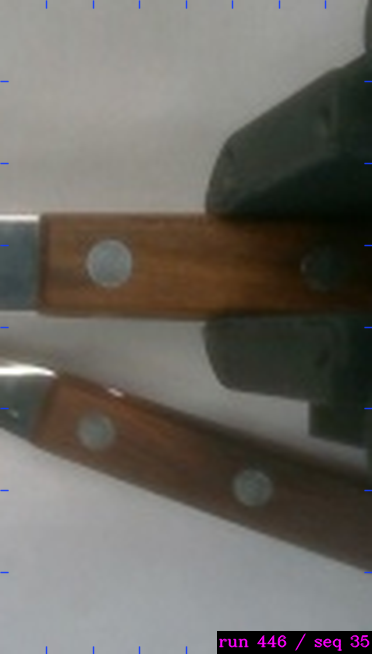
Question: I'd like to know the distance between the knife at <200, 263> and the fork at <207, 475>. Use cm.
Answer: about 5.5 centimeters

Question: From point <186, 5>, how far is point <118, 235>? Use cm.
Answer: about 6.9 centimeters

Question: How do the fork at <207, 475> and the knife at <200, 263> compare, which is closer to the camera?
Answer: the knife

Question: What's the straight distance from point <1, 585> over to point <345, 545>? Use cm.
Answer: about 6.1 centimeters

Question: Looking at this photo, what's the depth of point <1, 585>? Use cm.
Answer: about 13.7 centimeters

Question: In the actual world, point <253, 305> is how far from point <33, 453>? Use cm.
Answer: about 6.7 centimeters

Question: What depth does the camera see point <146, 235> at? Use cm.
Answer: about 8.5 centimeters

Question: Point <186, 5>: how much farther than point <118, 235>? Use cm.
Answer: about 5.0 centimeters

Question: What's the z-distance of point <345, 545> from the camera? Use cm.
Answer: about 12.6 centimeters

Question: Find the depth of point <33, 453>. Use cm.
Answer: about 13.7 centimeters

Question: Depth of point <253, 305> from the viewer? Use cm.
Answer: about 8.6 centimeters

